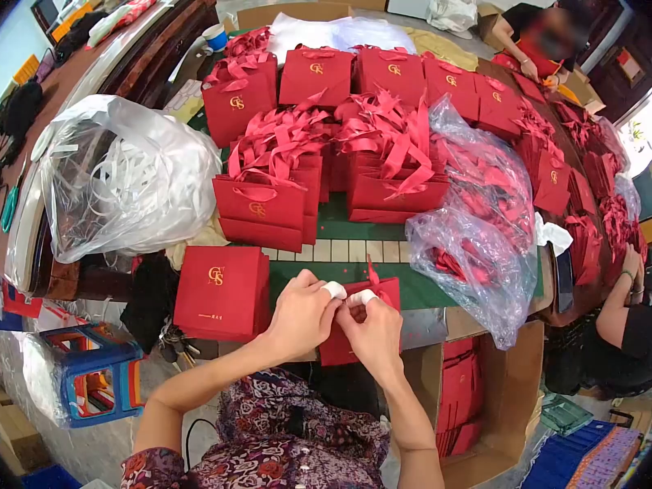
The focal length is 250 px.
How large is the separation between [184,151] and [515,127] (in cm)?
71.8

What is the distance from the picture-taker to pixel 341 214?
1.482 ft

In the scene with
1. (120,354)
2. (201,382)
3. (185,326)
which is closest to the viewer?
(201,382)

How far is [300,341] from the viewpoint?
0.952ft

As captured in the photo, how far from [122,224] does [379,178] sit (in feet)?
1.136

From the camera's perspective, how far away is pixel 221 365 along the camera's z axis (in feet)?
0.930

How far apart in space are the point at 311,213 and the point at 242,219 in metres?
0.112

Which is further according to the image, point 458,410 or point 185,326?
point 458,410

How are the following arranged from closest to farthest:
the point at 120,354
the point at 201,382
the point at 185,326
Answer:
1. the point at 201,382
2. the point at 185,326
3. the point at 120,354

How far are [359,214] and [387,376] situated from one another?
9.92 inches

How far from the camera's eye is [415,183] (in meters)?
0.307

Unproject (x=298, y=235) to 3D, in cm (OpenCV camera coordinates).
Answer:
(-4.4, -1.5, 40.3)

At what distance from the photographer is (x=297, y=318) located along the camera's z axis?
29.6 cm

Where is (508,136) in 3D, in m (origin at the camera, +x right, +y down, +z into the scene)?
(0.469, -0.277, 0.475)

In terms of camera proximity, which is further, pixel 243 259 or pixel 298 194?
pixel 243 259

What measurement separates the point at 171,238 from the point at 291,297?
20.0cm

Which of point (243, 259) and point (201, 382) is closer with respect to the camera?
point (201, 382)

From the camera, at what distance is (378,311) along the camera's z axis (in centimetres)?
31.5

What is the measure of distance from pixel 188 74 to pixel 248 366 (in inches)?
29.12

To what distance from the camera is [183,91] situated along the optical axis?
51.2 centimetres

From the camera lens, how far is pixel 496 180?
37.6cm

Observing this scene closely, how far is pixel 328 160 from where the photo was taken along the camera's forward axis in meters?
0.448

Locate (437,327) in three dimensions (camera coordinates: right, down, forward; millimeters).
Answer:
(206, 153, 416)
